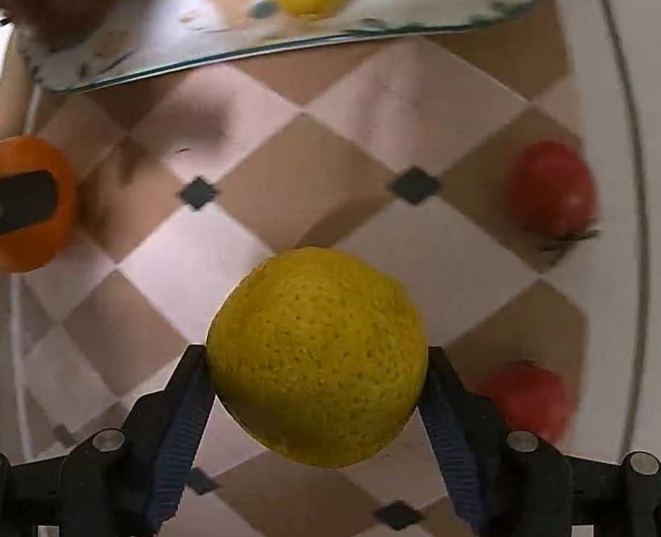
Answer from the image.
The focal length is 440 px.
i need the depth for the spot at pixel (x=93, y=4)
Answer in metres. 0.149
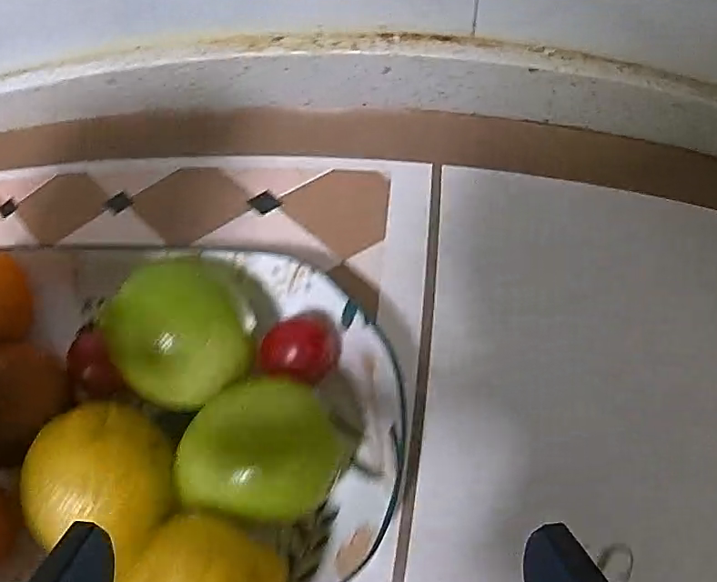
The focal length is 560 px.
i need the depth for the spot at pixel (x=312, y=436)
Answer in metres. 0.180
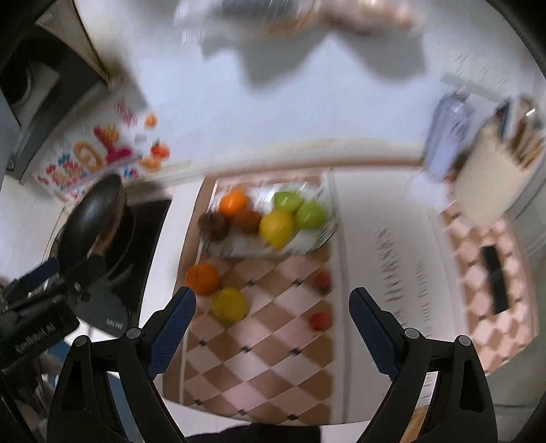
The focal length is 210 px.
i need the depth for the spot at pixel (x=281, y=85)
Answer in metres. 0.345
